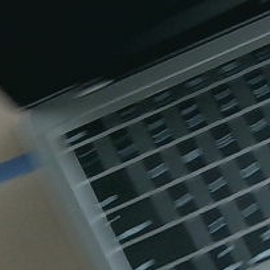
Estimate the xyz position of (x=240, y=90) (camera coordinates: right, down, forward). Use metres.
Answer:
(0.055, -0.023, 0.320)

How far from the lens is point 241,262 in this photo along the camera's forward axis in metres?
0.304

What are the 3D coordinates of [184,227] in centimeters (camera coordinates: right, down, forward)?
(2.5, 4.7, 31.0)

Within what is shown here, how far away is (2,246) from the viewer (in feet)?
1.053

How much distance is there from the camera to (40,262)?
0.318 metres

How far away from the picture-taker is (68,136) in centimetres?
32.3

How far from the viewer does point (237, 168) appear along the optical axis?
313mm

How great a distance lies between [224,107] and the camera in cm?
32.0

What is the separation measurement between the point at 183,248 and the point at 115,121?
0.242ft

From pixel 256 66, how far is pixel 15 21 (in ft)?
0.415

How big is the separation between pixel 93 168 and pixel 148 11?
0.083 meters

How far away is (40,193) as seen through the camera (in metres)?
0.324

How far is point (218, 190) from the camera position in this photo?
1.024 feet

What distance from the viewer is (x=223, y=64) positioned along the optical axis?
12.72 inches

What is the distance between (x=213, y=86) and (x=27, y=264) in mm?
132

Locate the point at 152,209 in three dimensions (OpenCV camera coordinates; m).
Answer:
(0.009, 0.038, 0.313)

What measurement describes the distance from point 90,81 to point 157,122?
4.0 cm

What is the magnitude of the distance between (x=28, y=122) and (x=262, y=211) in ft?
0.424
